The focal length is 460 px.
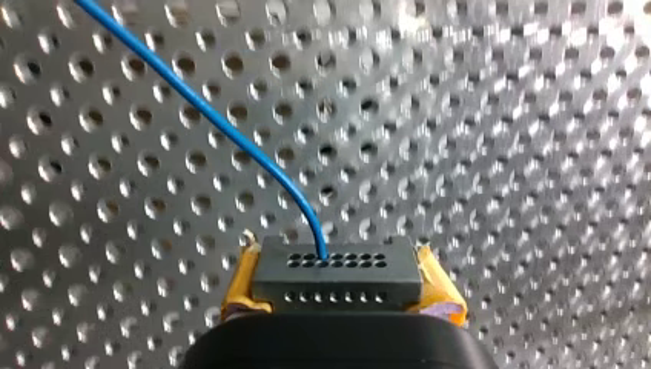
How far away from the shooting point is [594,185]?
9.93 inches

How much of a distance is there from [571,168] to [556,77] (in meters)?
0.050

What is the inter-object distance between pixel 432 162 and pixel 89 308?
0.180m

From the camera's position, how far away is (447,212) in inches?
9.49

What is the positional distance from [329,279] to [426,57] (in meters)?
0.137

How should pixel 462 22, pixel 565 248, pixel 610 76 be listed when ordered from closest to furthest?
pixel 462 22
pixel 610 76
pixel 565 248

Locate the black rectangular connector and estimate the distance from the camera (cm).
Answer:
[338, 268], 11.8 cm

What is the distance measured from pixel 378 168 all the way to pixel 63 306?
164 millimetres

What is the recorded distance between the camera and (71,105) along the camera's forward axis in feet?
0.629

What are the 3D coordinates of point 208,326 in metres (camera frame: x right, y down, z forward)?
(-0.061, 0.066, 0.237)

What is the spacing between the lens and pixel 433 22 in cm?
20.7

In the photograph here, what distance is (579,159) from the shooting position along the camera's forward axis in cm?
24.5

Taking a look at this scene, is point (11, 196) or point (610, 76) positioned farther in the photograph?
point (610, 76)

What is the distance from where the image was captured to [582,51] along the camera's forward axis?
0.225m

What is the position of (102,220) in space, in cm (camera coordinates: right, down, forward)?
(-10.2, 1.0, 21.0)

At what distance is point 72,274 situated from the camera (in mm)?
215

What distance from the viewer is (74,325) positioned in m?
0.224

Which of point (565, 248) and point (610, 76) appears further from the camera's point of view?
point (565, 248)

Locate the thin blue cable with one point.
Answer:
[208,116]
